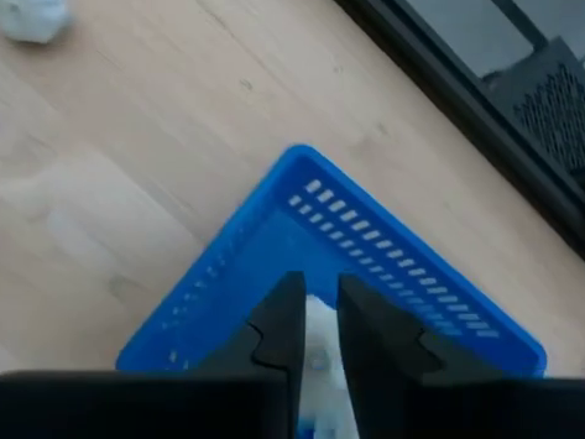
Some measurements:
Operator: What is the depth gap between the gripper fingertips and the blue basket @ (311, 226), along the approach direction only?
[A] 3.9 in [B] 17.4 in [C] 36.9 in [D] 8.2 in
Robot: [A]
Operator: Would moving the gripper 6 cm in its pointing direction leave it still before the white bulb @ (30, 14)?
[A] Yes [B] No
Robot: [A]
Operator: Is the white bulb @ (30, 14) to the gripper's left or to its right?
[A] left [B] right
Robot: [A]
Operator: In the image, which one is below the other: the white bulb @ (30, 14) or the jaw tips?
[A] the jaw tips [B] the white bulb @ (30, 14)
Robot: [A]
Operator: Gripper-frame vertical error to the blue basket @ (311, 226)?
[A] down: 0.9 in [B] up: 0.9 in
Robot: [A]
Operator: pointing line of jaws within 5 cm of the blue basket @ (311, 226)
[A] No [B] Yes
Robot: [B]
